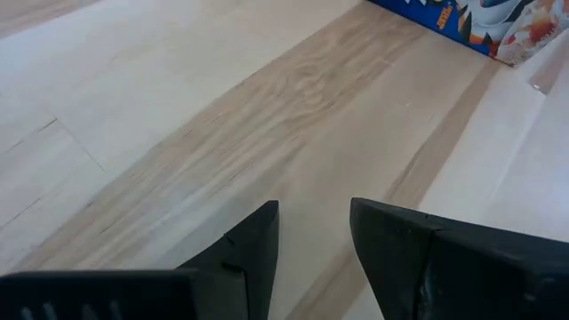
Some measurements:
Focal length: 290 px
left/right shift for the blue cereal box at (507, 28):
right: 12 cm
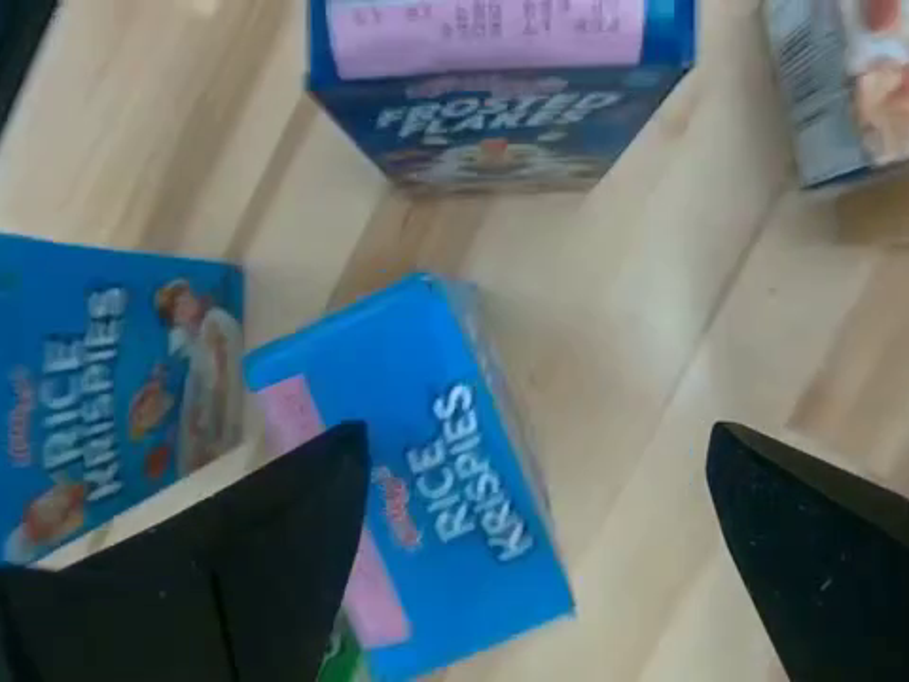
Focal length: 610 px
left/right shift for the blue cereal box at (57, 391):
left: 11 cm
